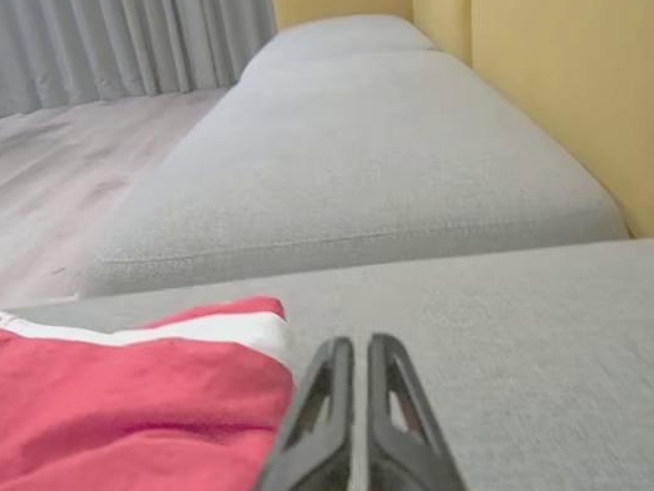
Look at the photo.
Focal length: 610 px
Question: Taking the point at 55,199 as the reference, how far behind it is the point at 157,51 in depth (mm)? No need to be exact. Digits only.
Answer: 1588

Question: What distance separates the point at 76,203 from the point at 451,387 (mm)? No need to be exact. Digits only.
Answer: 1855

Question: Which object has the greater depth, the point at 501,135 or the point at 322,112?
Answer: point at 322,112

